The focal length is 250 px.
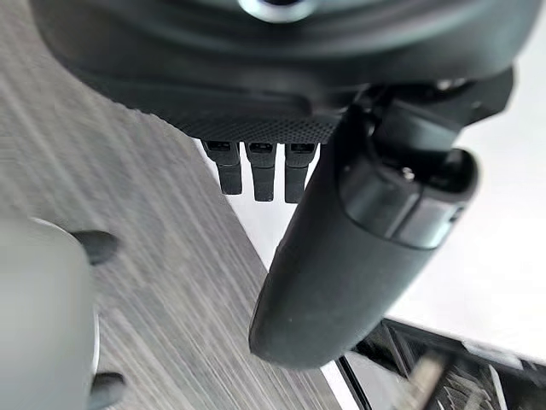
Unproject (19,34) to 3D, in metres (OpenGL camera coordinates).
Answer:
(-0.520, 0.358, -0.472)

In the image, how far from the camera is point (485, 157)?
21.1cm

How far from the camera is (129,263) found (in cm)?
53.9

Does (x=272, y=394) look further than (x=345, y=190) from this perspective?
Yes

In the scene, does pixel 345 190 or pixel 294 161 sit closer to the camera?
pixel 345 190

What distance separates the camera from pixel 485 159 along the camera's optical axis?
0.695ft

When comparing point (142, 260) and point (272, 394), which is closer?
point (142, 260)

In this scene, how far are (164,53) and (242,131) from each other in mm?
40

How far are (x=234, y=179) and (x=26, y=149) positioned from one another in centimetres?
58.7

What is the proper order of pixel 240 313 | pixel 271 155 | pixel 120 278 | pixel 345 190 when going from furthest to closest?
pixel 240 313, pixel 120 278, pixel 271 155, pixel 345 190

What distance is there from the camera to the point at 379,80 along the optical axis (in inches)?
1.79

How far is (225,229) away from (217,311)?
0.208 meters

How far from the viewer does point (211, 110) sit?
0.060 meters

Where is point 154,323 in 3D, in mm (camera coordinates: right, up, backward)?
(-286, -231, -558)

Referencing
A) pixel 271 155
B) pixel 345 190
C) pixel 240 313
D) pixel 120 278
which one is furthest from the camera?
pixel 240 313

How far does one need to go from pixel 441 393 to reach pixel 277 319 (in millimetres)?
419

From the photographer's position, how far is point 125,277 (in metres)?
0.533

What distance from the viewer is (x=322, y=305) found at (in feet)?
0.206

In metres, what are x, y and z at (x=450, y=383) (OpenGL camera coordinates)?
(0.229, -0.227, -0.349)

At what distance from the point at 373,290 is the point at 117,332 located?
0.627m

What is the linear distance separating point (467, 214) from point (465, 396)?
0.266 meters

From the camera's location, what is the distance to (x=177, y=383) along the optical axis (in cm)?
57.5

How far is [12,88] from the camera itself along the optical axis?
1.573ft
